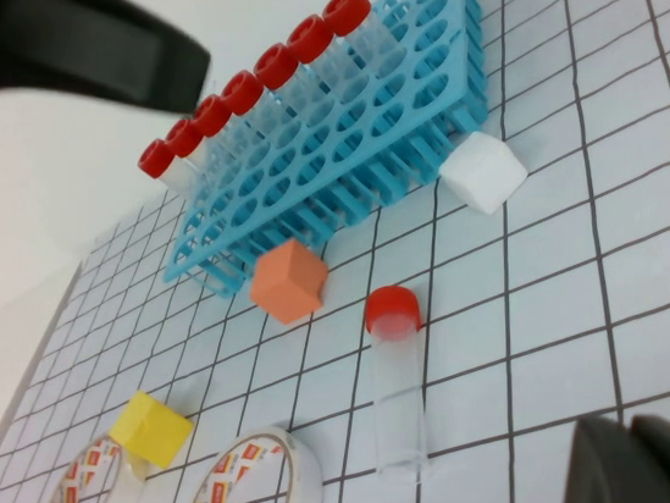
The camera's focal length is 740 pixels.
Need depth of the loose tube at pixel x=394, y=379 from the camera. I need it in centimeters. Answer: About 37.8 centimeters.
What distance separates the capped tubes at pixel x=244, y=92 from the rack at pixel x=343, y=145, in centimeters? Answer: 8.4 centimeters or so.
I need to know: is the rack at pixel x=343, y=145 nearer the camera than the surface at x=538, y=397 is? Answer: No.
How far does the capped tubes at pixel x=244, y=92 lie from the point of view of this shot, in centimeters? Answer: It's about 50.2 centimeters away.
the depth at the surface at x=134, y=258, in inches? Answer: It's about 29.5 inches away.
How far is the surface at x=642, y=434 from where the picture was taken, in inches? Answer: The camera is 4.1 inches from the surface at x=642, y=434.
